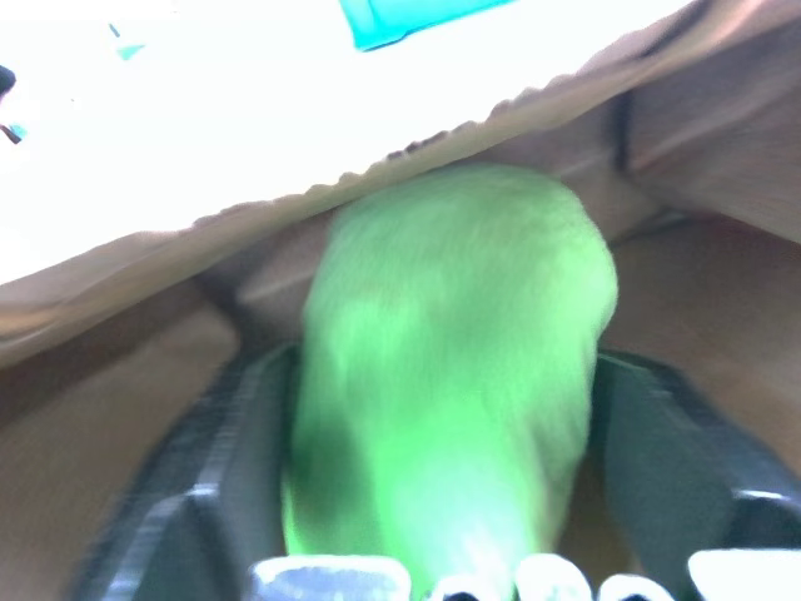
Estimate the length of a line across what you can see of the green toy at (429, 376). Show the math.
Actual span ≈ 4.9 cm
Edges: (301, 349), (589, 410)
Apparent span = √((589 − 301)² + (410 − 349)²) = 294 px
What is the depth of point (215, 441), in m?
0.06
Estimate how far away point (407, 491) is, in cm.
7.0
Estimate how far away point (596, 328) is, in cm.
8.4
